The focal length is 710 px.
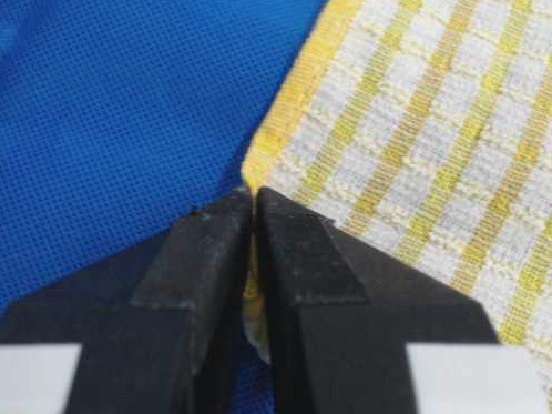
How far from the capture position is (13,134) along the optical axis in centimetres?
14.9

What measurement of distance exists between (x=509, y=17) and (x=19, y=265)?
12.9 centimetres

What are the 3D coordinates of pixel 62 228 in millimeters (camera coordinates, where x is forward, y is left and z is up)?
(144, 44, -4)

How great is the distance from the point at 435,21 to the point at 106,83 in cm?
8.1

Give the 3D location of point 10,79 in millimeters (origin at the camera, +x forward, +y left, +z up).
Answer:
(151, 58, 28)

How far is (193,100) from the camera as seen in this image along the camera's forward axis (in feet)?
0.50

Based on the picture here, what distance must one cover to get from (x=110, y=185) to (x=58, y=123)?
0.02 meters

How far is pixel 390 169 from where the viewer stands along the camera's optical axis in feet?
0.54

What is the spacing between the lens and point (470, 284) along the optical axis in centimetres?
16.3

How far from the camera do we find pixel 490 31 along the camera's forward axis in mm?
174

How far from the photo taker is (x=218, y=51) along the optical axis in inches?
6.04

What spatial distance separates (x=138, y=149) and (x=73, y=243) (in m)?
0.02

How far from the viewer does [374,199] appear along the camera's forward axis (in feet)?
0.54

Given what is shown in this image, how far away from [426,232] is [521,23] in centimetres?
5.8

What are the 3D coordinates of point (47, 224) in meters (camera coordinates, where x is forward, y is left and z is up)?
(0.144, 0.047, -0.004)

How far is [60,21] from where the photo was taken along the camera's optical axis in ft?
0.50

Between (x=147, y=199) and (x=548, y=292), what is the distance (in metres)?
0.09

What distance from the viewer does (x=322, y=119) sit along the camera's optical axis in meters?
0.17
